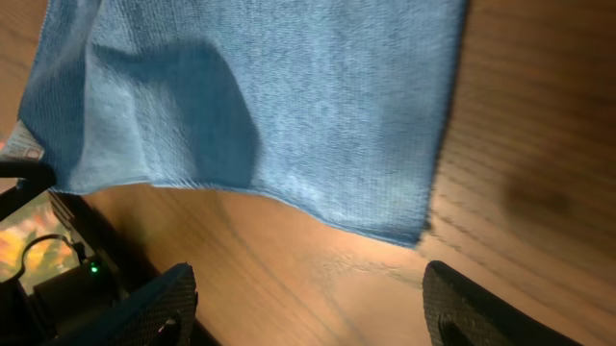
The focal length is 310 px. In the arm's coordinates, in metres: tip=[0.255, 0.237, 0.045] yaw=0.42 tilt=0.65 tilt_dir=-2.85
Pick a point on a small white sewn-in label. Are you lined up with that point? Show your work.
Small white sewn-in label: pixel (22, 149)
Spot straight below the gripper: (382, 215)
Offset right in the picture ≈ -0.225 m
Offset up in the picture ≈ 0.008 m
Picture right, in the arm's axes = (cos(yaw), sin(yaw)) = (cos(0.42), sin(0.42)) = (0.913, 0.408)
Picture up, in the arm's axes = (-sin(yaw), cos(yaw)) = (-0.408, 0.913)
Move = offset right × picture right + offset up × picture up = -0.225 × (0.913, 0.408) + 0.008 × (-0.408, 0.913) = (-0.209, -0.084) m
Target = tip + move = (0.255, 0.237) + (-0.209, -0.084) = (0.046, 0.153) m
Length of the move = √((-0.209)² + (-0.084)²) = 0.225 m
Lined up (within 0.02 m)? 0.225 ≥ 0.02, so no
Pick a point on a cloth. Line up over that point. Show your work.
Cloth: pixel (270, 97)
Spot straight below the gripper: (382, 215)
Offset right in the picture ≈ -0.062 m
Offset up in the picture ≈ 0.047 m
Picture right, in the arm's axes = (cos(yaw), sin(yaw)) = (cos(0.42), sin(0.42)) = (0.913, 0.408)
Picture up, in the arm's axes = (-sin(yaw), cos(yaw)) = (-0.408, 0.913)
Move = offset right × picture right + offset up × picture up = -0.062 × (0.913, 0.408) + 0.047 × (-0.408, 0.913) = (-0.076, 0.018) m
Target = tip + move = (0.255, 0.237) + (-0.076, 0.018) = (0.179, 0.255) m
Length of the move = √((-0.076)² + 0.018²) = 0.078 m
Lined up to begin with (within 0.02 m)? 0.078 ≥ 0.02, so no
